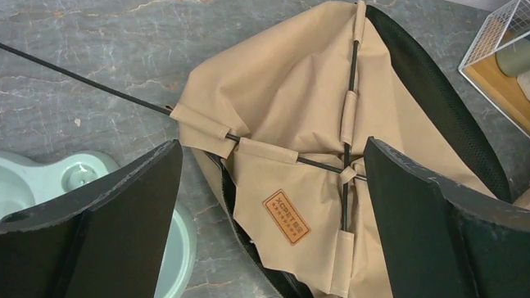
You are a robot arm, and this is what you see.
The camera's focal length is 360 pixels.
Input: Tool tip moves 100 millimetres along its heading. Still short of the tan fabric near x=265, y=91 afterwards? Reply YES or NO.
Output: YES
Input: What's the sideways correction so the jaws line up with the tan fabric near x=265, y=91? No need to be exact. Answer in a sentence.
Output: Measured sideways from the fingers, the position of the tan fabric near x=265, y=91 is 14 millimetres left.
